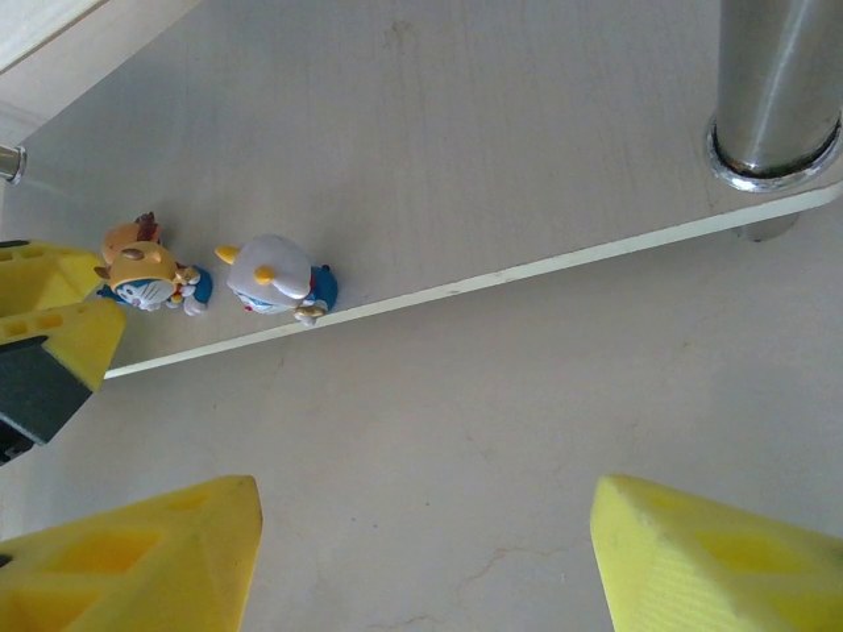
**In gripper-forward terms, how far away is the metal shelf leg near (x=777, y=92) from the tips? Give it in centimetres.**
around 4.6 cm

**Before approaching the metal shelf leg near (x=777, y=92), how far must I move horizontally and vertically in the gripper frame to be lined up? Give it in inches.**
right 2.8 in, then up 2.6 in

